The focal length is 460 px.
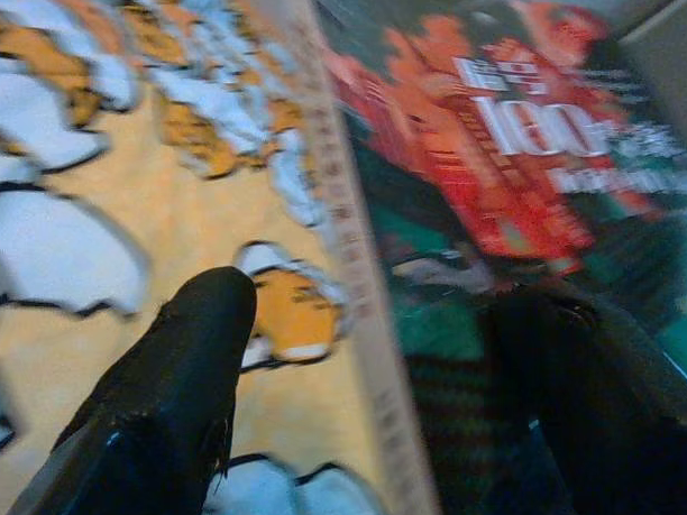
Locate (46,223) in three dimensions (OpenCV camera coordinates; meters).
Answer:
(-0.182, -0.021, 0.277)

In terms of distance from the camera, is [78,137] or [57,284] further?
[78,137]

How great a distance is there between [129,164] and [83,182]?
0.196 feet

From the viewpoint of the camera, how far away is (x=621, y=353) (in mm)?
67

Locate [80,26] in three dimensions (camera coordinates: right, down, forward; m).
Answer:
(-0.262, -0.230, 0.450)

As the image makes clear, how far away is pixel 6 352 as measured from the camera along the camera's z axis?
22.7 cm

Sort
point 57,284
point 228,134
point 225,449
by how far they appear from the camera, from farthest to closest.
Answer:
point 228,134, point 57,284, point 225,449

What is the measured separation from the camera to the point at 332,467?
393mm

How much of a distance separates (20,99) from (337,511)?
1.328 ft

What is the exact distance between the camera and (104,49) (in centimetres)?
46.2

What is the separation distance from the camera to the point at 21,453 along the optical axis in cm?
21.9

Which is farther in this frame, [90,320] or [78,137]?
[78,137]

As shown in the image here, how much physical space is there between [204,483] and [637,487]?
0.06 meters

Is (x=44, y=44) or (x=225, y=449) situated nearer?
(x=225, y=449)

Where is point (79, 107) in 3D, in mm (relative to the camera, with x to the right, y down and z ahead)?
(-220, -125, 377)

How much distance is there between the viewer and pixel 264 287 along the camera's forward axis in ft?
1.46

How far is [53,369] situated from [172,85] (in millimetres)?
399

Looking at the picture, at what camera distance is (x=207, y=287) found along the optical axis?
0.290ft

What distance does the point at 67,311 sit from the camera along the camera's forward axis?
0.856 ft

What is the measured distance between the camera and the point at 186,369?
6.7 centimetres

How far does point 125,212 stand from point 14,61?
145 millimetres

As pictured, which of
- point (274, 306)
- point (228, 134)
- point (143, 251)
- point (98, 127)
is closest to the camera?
point (143, 251)
